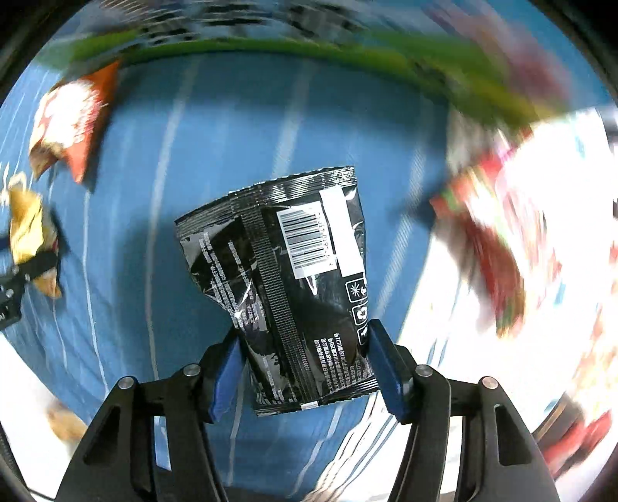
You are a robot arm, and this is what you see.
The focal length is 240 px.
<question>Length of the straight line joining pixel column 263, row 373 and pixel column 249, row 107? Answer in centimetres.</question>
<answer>About 11.5 centimetres.</answer>
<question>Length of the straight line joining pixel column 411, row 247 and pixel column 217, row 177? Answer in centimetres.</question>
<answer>About 9.0 centimetres.</answer>
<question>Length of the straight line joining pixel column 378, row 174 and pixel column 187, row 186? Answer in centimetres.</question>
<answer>About 8.2 centimetres.</answer>
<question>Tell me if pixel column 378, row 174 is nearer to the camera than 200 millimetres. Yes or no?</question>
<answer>Yes</answer>
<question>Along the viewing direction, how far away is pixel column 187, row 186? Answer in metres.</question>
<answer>0.090 metres, roughly.</answer>
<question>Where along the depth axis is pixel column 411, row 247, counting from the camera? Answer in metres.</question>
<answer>0.101 metres, roughly.</answer>
